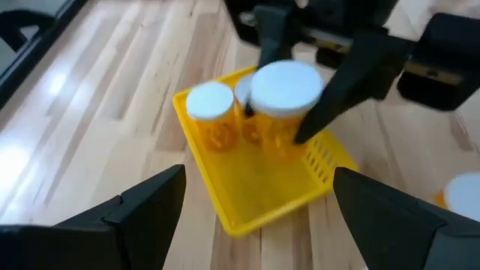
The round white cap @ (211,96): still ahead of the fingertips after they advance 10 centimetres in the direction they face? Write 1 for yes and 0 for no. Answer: 1
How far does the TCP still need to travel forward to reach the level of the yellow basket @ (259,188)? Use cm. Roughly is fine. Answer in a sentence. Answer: Moving straight along its axis, the tool tip reaches the level of the yellow basket after 12 centimetres.
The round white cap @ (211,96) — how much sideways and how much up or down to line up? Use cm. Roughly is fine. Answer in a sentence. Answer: The lateral and vertical move bringing the gripper in line with the round white cap @ (211,96) is 4 centimetres left and 1 centimetre up.
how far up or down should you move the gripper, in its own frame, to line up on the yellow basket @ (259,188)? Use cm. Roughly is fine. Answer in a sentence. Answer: The up/down offset of the yellow basket @ (259,188) from the tool axis, in the gripper's own frame, is 8 centimetres down.
